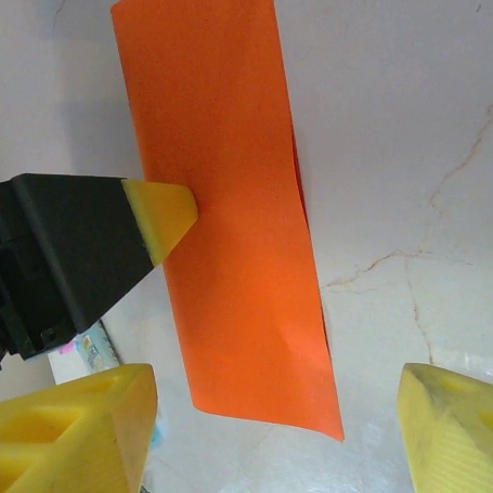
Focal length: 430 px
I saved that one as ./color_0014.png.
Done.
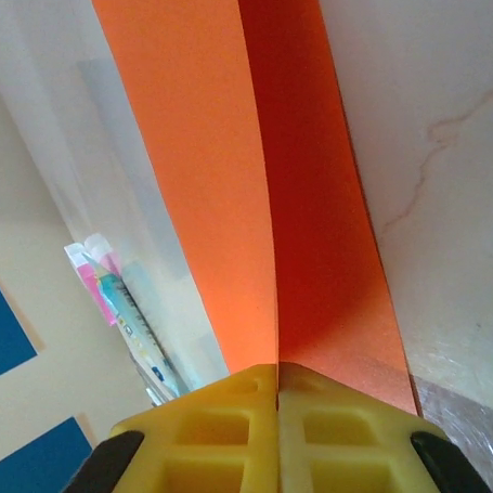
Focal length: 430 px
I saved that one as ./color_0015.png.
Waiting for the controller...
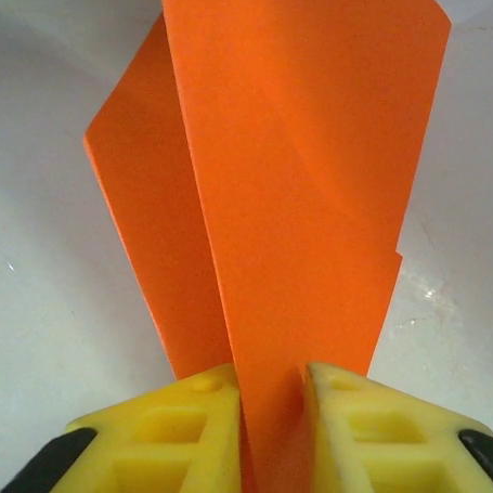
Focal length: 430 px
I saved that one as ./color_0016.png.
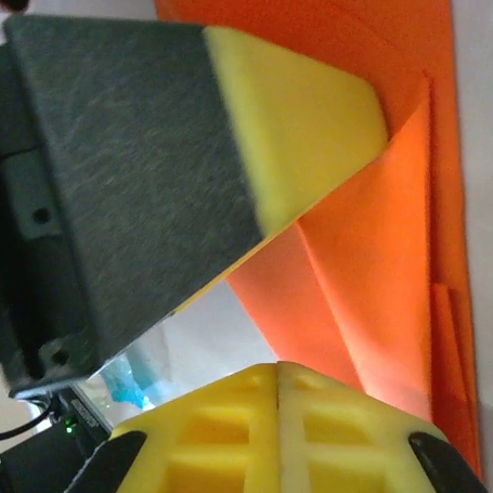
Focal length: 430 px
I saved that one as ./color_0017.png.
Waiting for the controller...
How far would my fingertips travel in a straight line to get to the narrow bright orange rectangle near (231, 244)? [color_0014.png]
about 10.5 cm
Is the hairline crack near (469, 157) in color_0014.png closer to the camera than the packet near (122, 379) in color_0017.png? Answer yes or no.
yes
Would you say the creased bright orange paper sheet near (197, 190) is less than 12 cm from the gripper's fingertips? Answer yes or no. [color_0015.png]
yes
